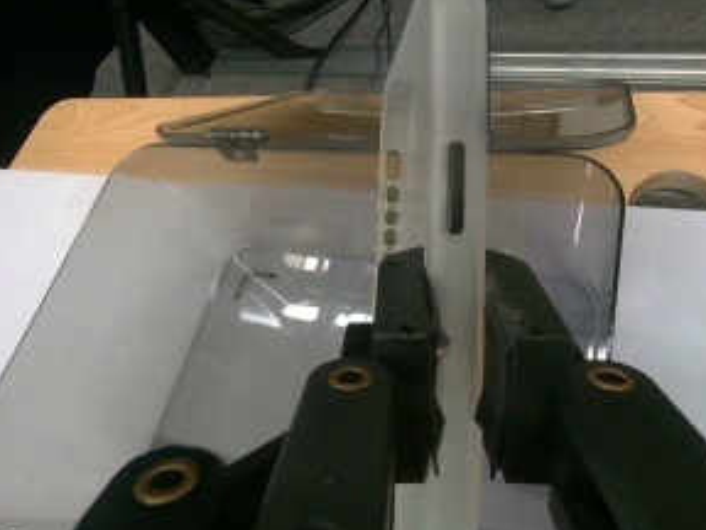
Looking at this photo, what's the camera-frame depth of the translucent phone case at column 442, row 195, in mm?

87 mm from the camera.

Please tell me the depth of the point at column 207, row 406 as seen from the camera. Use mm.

Roughly 301 mm.

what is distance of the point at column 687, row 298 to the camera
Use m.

Its depth is about 0.239 m.

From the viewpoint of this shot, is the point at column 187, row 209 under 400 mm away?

yes

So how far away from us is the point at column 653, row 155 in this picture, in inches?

Close to 11.7 in.

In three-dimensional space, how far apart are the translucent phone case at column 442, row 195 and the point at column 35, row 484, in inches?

roughly 9.0 in

